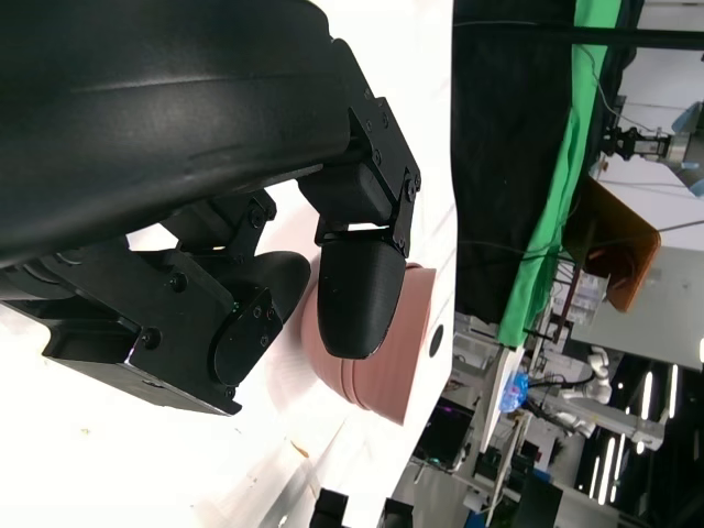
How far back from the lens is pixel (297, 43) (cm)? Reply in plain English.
Pixel (297, 43) is at a depth of 7.9 cm.

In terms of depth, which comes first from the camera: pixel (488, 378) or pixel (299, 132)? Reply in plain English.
Comparing pixel (488, 378) with pixel (299, 132), the nearer to the camera is pixel (299, 132).

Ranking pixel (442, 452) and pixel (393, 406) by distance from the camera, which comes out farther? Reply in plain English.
Of pixel (442, 452) and pixel (393, 406), the one farther from the camera is pixel (442, 452).

